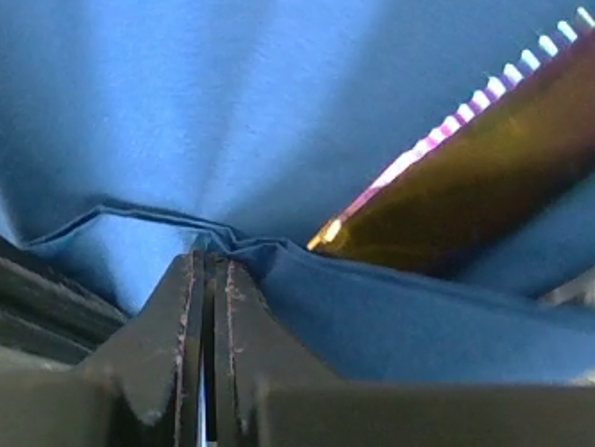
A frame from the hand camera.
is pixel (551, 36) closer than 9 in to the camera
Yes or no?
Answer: yes
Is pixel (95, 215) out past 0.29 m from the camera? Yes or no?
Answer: no
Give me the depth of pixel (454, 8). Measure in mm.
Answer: 105 mm or so.
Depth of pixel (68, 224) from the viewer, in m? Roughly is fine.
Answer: Around 0.17 m.
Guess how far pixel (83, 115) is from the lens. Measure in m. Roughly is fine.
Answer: Looks like 0.15 m.
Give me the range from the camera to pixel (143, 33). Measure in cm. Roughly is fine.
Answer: Depth: 13 cm.
